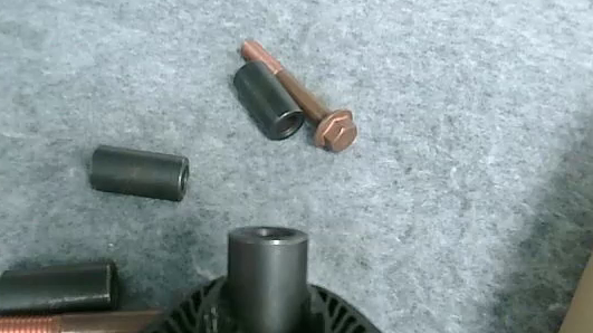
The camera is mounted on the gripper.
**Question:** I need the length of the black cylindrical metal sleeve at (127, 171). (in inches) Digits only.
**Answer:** 1.3

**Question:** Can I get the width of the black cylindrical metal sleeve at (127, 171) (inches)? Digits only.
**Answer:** 0.6

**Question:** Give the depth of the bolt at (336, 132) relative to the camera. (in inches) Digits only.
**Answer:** 8.2

